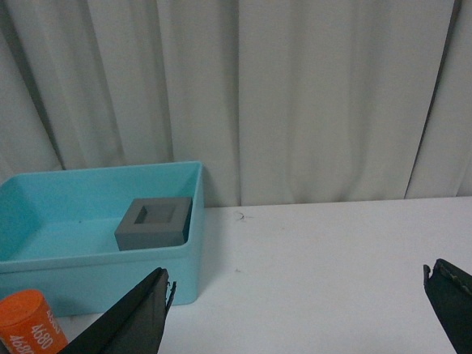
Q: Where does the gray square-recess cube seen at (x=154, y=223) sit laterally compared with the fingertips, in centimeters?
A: left by 15.8 cm
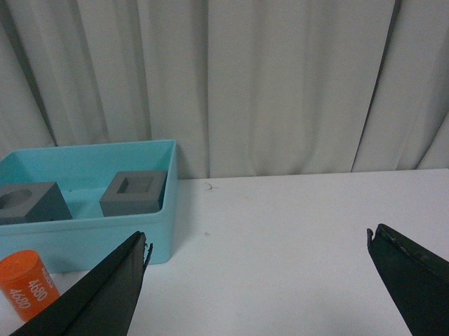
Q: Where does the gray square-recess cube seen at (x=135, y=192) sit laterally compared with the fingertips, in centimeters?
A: left by 15.7 cm
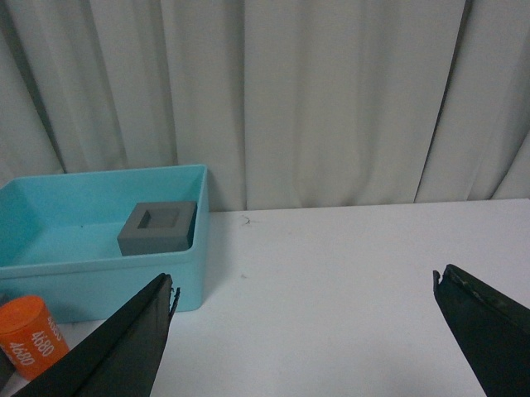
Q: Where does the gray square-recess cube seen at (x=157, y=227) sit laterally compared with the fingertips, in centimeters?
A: left by 15.8 cm
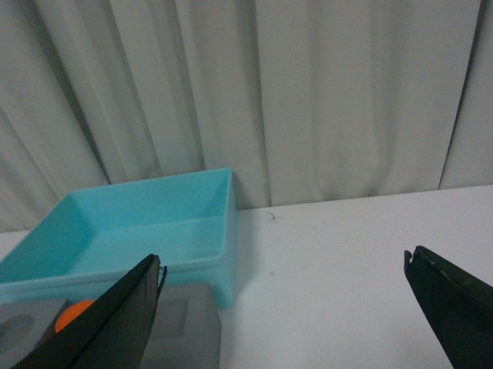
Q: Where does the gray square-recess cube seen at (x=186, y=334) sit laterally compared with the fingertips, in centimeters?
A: left by 6.9 cm
